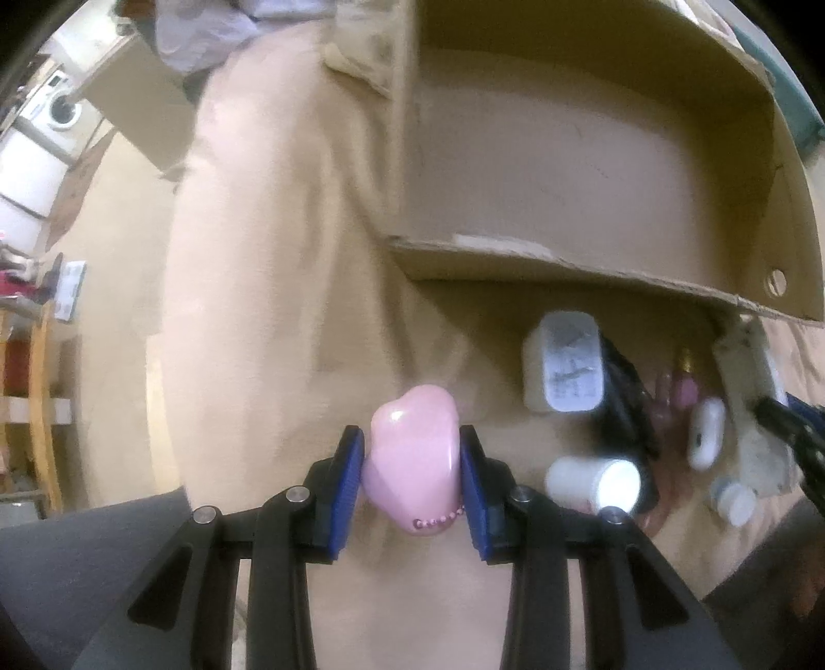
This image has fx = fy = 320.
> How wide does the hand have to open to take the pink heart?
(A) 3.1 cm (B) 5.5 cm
A
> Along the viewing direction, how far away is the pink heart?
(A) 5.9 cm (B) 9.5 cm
B
